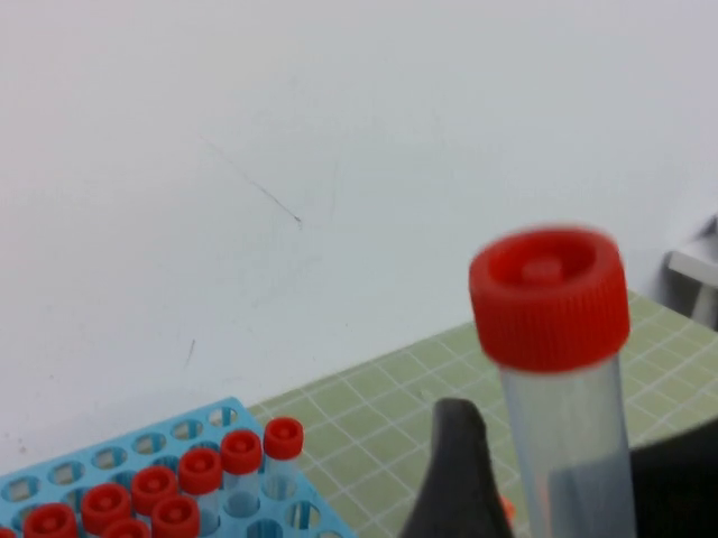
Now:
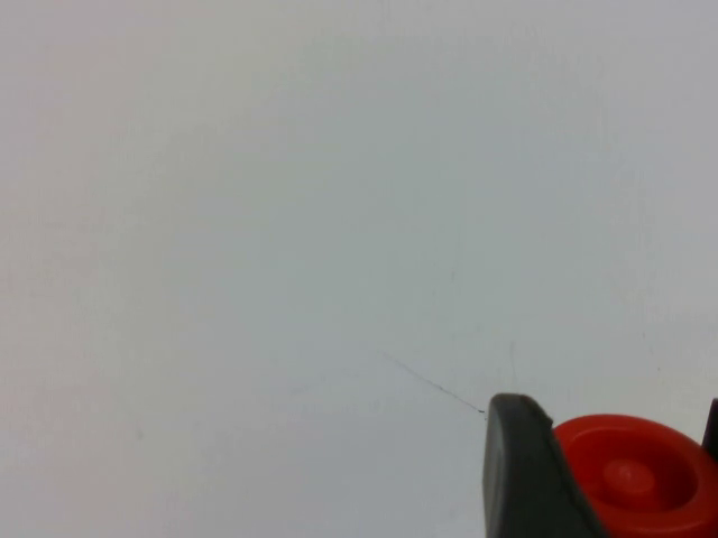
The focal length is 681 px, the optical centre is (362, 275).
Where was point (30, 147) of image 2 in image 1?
out of view
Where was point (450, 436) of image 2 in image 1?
[269, 239]
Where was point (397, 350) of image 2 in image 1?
[232, 147]
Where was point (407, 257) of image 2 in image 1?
[257, 53]
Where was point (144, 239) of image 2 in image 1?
out of view
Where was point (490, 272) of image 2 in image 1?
[336, 89]
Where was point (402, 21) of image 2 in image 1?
out of view
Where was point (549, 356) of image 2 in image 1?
[373, 181]
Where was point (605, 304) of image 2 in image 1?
[432, 142]
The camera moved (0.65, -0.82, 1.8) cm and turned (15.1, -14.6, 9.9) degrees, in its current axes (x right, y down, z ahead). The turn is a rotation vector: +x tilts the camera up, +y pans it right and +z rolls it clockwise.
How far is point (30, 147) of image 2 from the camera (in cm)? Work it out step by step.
In image 1: out of view, so can't triangulate
Estimated depth ≈ 41.6 cm
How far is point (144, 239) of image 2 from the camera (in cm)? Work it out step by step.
In image 1: out of view, so can't triangulate
Estimated depth ≈ 45.0 cm
